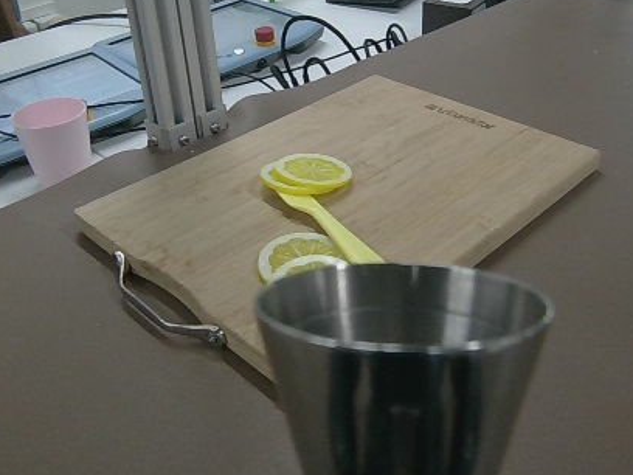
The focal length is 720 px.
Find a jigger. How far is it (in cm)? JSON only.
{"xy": [402, 364], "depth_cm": 10.7}
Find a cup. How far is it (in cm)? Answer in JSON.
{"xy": [50, 126], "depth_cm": 72.5}
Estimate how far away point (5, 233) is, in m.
0.53
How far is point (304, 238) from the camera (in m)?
0.47
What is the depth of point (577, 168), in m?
0.55
